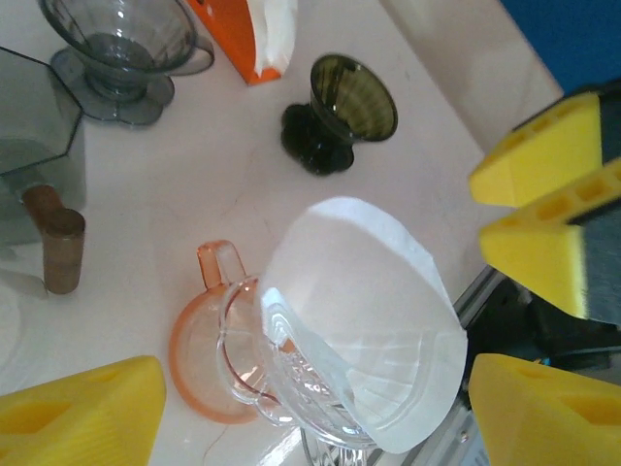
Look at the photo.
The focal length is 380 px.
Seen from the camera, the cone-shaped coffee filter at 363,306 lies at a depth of 0.205 m.
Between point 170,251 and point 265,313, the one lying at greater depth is point 170,251.
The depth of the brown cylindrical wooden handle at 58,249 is 0.200 m.
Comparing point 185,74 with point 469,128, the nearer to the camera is point 185,74.
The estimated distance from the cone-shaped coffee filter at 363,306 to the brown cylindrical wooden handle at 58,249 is 0.165 m.
